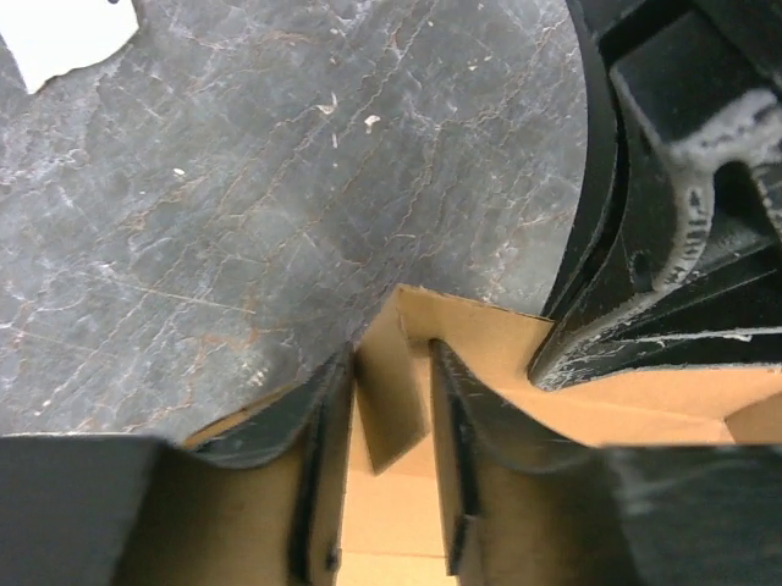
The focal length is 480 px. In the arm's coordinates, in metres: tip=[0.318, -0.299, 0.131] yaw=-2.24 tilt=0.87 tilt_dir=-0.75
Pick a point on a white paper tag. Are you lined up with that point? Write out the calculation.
White paper tag: pixel (53, 37)
Going straight down, the gripper lands at: (391, 356)
Gap right in the image ≈ -0.158 m
Gap up in the image ≈ 0.149 m
Image right, in the arm's axes = (cos(yaw), sin(yaw)) = (cos(-2.24), sin(-2.24)) = (-0.620, -0.784)
Image up, in the arm's axes = (-sin(yaw), cos(yaw)) = (0.784, -0.620)
Move = gap right × image right + gap up × image up = -0.158 × (-0.620, -0.784) + 0.149 × (0.784, -0.620) = (0.215, 0.031) m
New position = tip + move = (0.318, -0.299) + (0.215, 0.031) = (0.533, -0.268) m
Length of the move = √(0.215² + 0.031²) = 0.217 m
Lined up (within 0.02 m)? 0.217 ≥ 0.02, so no
